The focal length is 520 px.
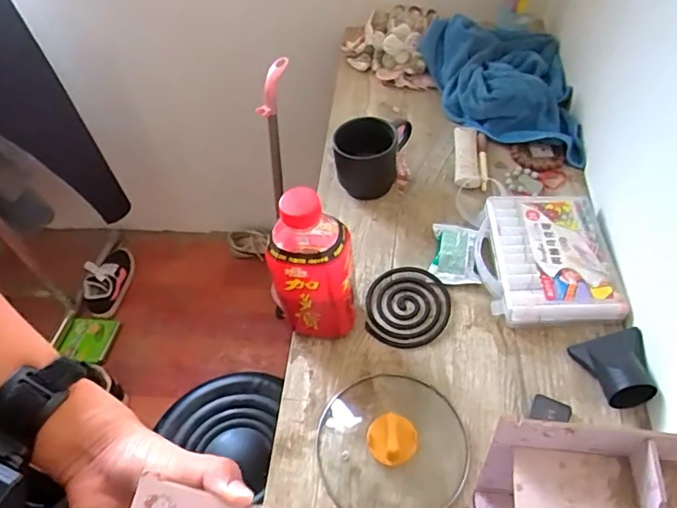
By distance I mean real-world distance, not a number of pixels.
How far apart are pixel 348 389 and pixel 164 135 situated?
3.711ft

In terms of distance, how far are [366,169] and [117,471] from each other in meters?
0.519

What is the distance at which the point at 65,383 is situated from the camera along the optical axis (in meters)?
0.338

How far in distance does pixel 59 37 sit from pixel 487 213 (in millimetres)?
1148

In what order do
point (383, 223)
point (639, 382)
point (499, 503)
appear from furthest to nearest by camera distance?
point (383, 223) > point (639, 382) > point (499, 503)

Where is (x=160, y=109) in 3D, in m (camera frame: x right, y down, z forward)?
(-0.483, -0.393, 1.413)

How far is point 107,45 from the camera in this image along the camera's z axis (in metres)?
1.294

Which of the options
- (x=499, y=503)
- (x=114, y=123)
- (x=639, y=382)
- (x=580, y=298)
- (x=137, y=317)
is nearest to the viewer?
(x=499, y=503)

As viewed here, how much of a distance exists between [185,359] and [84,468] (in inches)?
48.06

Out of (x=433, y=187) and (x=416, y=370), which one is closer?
(x=416, y=370)

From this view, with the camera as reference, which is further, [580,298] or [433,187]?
[433,187]

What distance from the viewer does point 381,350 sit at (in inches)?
24.93

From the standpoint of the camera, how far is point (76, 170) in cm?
119.6

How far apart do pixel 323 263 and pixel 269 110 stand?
1.563 feet

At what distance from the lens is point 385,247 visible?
2.386ft

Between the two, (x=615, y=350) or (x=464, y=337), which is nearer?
(x=615, y=350)

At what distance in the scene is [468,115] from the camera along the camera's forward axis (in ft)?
2.737

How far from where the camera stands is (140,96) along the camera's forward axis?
142.4cm

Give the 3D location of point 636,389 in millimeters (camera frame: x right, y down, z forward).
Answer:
(296, 134, 516)

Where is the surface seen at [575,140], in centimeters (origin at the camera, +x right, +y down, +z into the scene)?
(34.8, -16.7, 76.5)

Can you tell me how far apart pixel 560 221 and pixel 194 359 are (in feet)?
3.691

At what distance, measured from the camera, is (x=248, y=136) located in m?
1.401

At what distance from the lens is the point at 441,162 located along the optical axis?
0.816 meters
